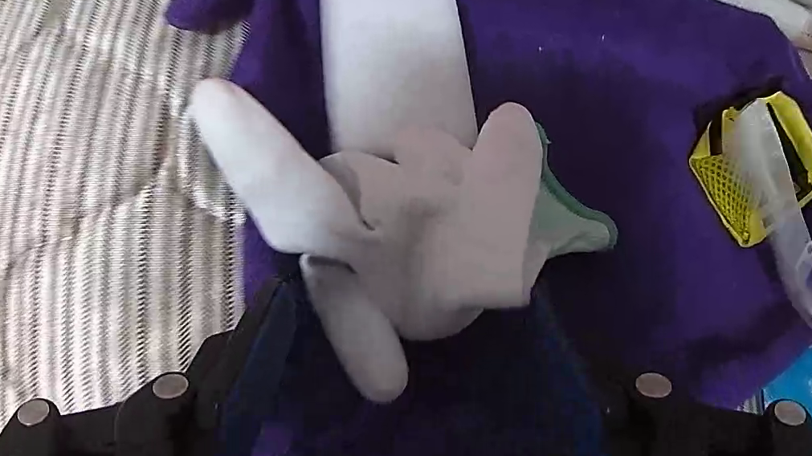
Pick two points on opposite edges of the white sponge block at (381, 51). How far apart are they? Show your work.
Physical span: about 5.1 cm
Endpoints: (322, 59), (463, 41)
Span in the image = sqrt((463 - 322)^2 + (59 - 41)^2) = 142 px
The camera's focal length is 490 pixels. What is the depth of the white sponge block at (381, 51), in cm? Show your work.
Distance = focal length * physical span / span in the image = 490 * 5.1 / 142 = 17.6 cm
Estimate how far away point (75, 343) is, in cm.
14.2
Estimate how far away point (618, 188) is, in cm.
21.4
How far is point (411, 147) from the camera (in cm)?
14.8
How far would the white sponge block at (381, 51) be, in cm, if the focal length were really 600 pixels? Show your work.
Distance = focal length * physical span / span in the image = 600 * 5.1 / 142 = 21.5 cm
